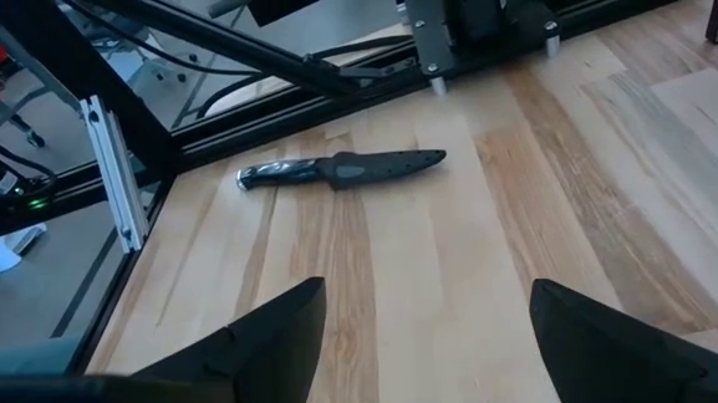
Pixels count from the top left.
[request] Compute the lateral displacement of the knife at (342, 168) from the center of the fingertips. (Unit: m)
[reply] Approximately 0.050 meters left.
